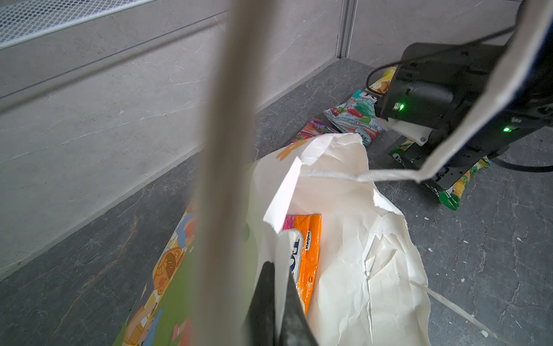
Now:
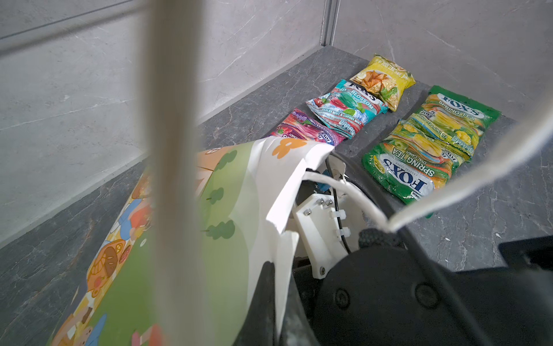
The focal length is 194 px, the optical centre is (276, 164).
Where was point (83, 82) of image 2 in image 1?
[134, 99]
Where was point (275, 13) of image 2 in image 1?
[294, 32]
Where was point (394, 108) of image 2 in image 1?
hidden
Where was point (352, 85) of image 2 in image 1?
[367, 94]
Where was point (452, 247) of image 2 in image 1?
[471, 249]
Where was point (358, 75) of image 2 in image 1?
[373, 86]
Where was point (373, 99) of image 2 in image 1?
hidden
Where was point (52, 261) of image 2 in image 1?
[105, 250]
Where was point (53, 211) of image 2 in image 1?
[104, 208]
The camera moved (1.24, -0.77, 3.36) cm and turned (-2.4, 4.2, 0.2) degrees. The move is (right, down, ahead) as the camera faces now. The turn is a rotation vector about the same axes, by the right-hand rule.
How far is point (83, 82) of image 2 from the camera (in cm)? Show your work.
Match in image 1: (134, 99)
Lens distortion: small, but non-square pixels can throw off triangulation
Depth by eye: about 30.9 cm
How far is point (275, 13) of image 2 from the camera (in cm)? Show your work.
Match in image 1: (294, 32)
Lens distortion: small, but non-square pixels can throw off triangulation
Depth by eye: about 49.8 cm
